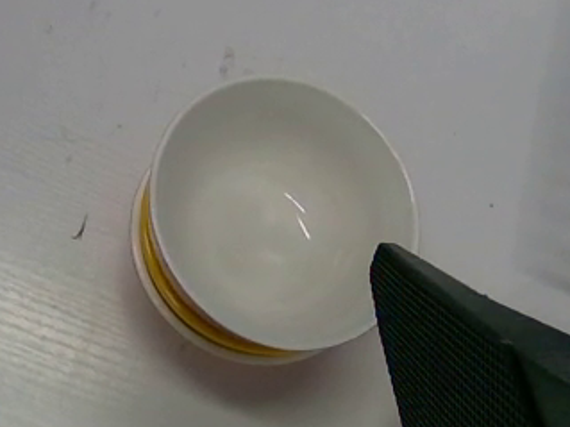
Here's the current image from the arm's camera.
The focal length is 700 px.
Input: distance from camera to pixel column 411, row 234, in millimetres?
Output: 302
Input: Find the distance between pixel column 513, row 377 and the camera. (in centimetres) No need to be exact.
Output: 9
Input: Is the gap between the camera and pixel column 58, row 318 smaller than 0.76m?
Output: yes
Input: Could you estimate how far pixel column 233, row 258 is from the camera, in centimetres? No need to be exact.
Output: 33
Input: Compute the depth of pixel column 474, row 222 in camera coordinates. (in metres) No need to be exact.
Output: 0.43
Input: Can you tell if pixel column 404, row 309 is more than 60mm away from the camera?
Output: yes
